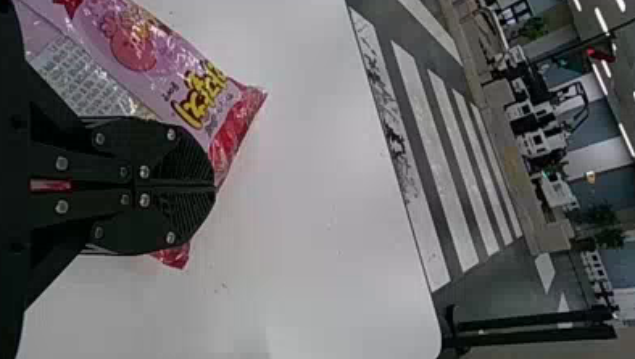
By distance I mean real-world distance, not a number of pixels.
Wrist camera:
Can you estimate how far the point at [452, 258] is from the point at [221, 245]?
2.82 metres
Can you estimate how far the point at [618, 277] is from the point at [543, 126]?
7.99 metres
Can you estimate how far the point at [624, 39] is from the point at [228, 208]?
10.24 metres
